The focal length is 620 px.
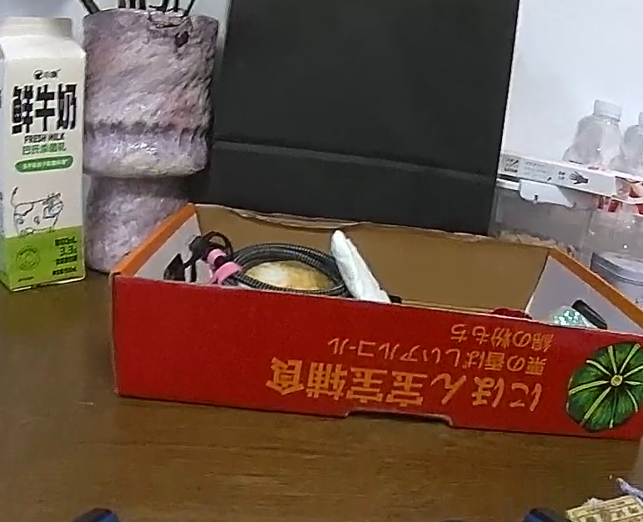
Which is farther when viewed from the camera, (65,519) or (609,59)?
(609,59)

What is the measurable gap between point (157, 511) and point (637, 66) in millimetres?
688

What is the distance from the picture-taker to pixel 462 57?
51.9 centimetres

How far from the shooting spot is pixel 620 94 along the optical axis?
0.652 m

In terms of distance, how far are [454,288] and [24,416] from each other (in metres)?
0.379

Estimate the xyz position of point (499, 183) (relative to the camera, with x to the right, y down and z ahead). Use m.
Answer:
(0.163, -0.074, 0.557)

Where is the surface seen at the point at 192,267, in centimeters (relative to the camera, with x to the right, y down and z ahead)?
(-8.0, 0.3, 38.2)

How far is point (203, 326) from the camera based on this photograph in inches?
12.54

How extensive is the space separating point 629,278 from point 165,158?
448mm

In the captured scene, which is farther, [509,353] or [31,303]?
[31,303]

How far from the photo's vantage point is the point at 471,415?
1.102ft

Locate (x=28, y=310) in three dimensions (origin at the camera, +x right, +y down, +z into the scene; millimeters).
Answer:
(-228, 32, 446)

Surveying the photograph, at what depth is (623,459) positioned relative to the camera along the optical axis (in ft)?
1.060

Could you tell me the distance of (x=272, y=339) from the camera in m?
0.321

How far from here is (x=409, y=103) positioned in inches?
20.89

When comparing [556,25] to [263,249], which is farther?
[556,25]

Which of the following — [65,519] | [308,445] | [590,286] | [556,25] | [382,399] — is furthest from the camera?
[556,25]

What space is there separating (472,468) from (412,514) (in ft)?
0.187

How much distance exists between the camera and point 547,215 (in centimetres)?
57.3

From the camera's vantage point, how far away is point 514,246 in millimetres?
539

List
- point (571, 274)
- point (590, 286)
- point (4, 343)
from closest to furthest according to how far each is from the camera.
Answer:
point (4, 343) < point (590, 286) < point (571, 274)

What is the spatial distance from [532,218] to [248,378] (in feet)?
1.189

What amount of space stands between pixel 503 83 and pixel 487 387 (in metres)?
0.306
